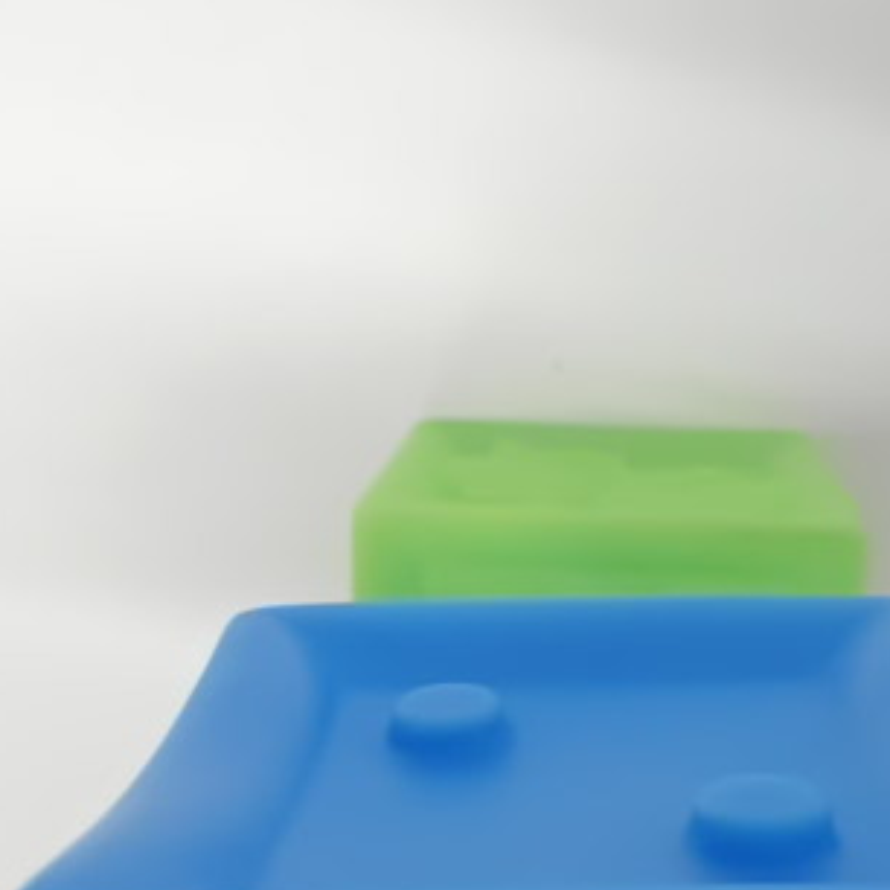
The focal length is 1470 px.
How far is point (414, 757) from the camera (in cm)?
8.8
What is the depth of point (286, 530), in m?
0.206
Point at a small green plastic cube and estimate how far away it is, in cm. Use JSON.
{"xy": [487, 507], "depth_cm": 15.5}
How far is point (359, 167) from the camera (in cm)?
19.3
